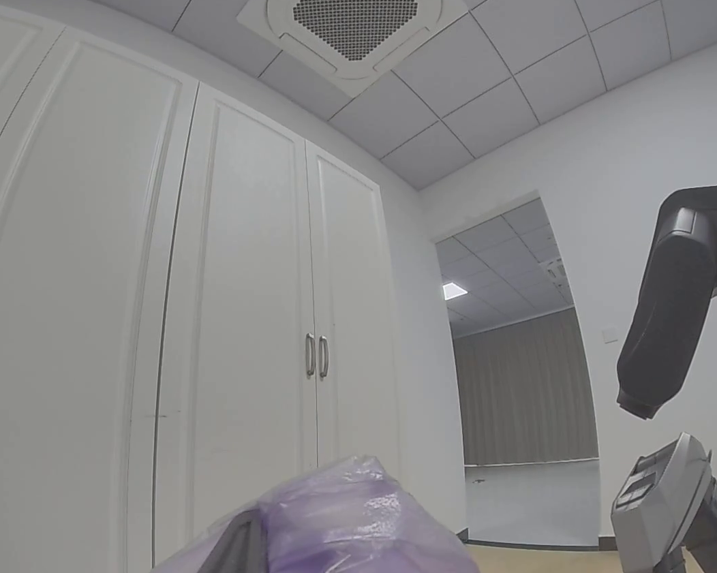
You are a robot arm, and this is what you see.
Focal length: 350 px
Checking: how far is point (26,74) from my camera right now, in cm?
Depth: 49.1 centimeters.
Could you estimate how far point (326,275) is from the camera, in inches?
39.9 inches, roughly.
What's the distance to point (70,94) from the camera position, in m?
Depth: 0.565 meters.
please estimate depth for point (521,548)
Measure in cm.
196.0 centimeters.
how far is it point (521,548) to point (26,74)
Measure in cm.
roughly 322.9 centimeters
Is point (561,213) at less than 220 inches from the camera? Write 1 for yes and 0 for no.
1
